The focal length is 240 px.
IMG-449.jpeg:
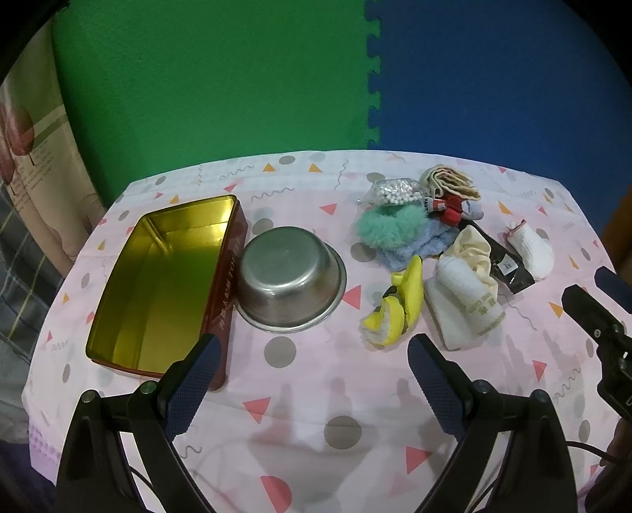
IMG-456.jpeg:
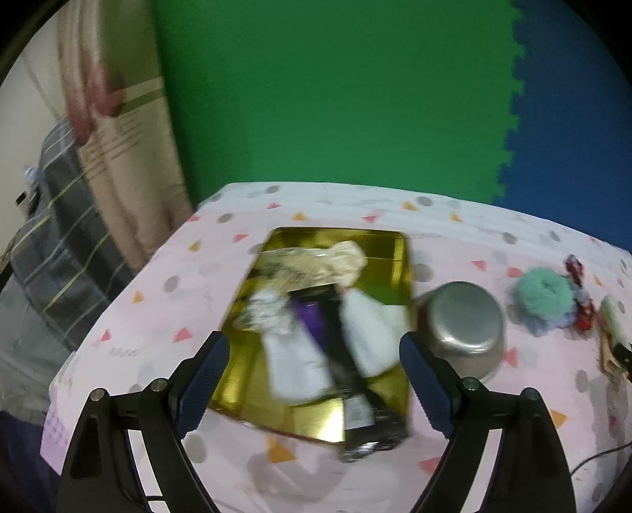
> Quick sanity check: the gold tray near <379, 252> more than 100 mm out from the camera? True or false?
true
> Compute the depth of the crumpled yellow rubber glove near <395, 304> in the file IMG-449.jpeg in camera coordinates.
about 189 mm
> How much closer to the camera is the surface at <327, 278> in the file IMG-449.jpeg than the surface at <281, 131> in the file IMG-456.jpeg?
211 mm
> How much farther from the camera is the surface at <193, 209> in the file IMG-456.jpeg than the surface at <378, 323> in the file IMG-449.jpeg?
449 mm
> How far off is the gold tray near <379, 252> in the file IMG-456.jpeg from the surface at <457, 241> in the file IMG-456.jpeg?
about 137 mm
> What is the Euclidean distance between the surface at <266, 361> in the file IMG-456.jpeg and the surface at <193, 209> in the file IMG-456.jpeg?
about 581 mm
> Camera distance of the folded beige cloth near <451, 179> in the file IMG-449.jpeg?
about 243 mm
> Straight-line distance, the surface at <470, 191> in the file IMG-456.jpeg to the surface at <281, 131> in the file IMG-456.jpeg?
about 407 mm
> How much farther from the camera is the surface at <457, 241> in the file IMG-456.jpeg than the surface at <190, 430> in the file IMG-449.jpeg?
153 mm
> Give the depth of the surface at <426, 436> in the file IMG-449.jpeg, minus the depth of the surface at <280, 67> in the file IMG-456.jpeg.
-191 mm
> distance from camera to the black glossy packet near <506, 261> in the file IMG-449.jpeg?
about 212 mm
